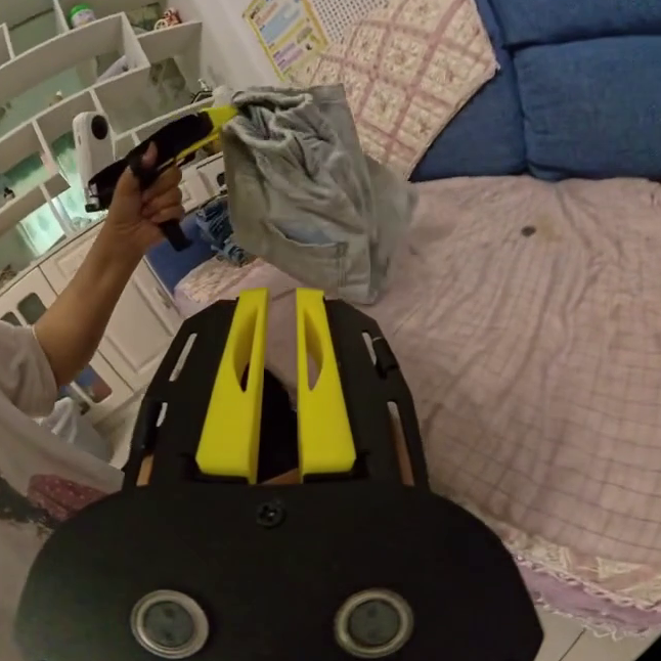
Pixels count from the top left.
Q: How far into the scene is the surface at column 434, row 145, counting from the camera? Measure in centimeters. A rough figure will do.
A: 95 centimeters
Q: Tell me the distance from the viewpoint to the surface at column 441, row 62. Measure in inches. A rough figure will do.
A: 29 inches
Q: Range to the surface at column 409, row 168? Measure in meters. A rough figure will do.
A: 1.09 meters
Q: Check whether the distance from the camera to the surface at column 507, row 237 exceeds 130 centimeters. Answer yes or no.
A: No
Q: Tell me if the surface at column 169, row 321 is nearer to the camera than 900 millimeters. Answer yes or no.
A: No
